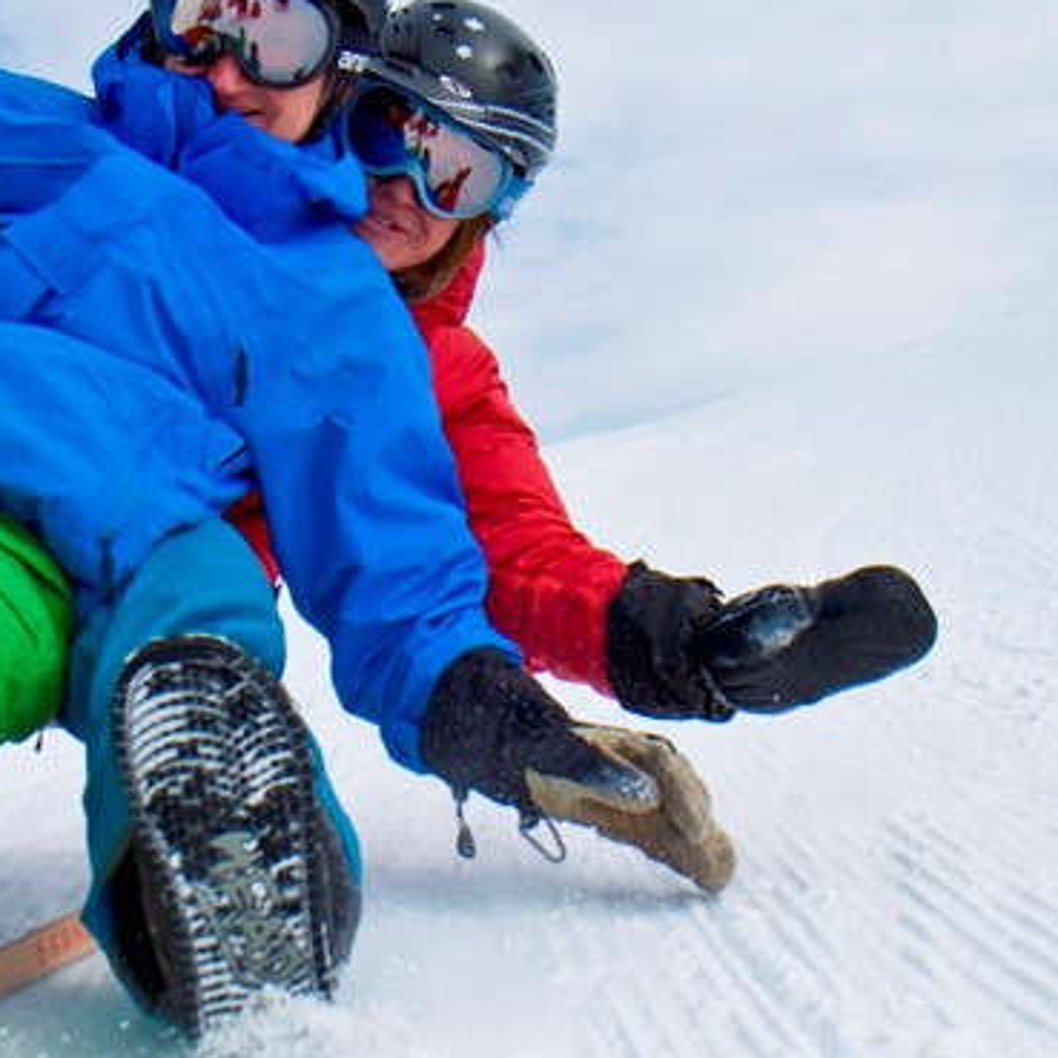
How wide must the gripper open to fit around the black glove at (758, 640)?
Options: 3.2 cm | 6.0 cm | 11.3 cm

11.3 cm

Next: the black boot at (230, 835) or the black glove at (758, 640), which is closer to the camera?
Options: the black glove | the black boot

the black boot

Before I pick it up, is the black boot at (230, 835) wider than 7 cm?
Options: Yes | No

Yes

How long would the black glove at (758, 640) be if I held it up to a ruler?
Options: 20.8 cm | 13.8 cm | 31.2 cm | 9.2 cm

31.2 cm

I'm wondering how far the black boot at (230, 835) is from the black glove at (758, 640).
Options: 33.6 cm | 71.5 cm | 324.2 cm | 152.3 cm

71.5 cm

